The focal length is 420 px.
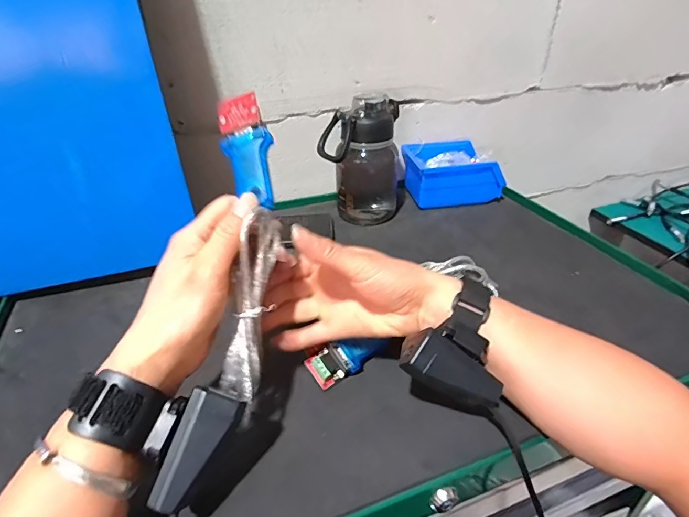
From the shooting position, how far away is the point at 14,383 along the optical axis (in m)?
0.373

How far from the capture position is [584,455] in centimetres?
30.5

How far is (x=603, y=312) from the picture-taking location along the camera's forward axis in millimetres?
451

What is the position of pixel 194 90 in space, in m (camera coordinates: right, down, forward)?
(-0.195, -0.218, 0.545)

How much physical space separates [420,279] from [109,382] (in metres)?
0.215

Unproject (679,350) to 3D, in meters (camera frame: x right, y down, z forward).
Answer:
(0.332, 0.091, 0.416)

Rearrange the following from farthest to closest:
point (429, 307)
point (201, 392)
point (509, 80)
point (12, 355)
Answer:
point (509, 80) → point (12, 355) → point (429, 307) → point (201, 392)

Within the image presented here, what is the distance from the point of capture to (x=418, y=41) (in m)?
0.626

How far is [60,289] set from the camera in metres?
0.490

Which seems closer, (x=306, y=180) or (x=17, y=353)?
(x=17, y=353)

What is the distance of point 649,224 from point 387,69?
641mm

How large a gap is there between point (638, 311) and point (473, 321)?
25.3 centimetres

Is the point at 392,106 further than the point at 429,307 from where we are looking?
Yes

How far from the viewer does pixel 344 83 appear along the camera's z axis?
610mm

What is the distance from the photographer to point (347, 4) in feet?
1.841

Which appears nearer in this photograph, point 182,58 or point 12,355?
point 12,355

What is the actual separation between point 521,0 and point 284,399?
2.226 ft

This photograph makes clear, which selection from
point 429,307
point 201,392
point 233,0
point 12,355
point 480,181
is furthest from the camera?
point 480,181

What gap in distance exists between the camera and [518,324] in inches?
12.44

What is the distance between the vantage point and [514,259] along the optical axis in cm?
51.8

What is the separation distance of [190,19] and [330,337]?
428mm

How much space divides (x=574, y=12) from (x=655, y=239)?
27.71 inches

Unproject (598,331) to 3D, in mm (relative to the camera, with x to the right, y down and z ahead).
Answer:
(271, 78, 448)
